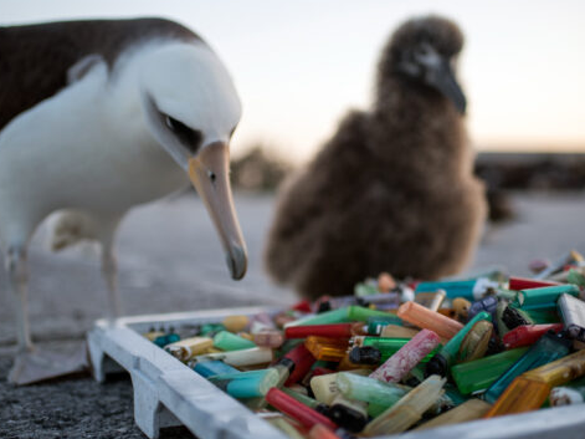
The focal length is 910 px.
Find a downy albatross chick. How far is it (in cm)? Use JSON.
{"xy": [388, 178], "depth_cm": 138.7}
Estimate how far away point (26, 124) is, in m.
1.074
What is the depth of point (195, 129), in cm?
93.4
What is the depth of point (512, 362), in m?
0.857
